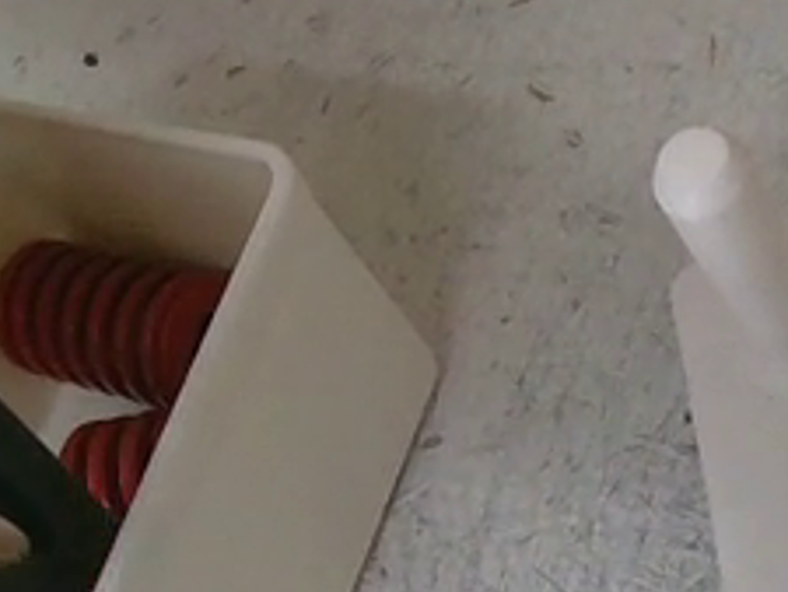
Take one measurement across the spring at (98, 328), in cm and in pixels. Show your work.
Real size ≈ 2.7 cm
Edge pixels: (84, 387), (117, 258)
Size in the image = √((117 - 84)² + (387 - 258)²) = 133 px
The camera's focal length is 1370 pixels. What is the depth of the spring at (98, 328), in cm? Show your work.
Distance from the camera = focal length × real size / size in the image = 1370 × 2.7 / 133 = 27.8 cm
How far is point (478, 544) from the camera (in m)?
0.259
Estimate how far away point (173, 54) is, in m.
0.331
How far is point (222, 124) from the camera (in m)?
0.317
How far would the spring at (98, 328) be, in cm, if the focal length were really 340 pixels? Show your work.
Distance from the camera = focal length × real size / size in the image = 340 × 2.7 / 133 = 6.9 cm
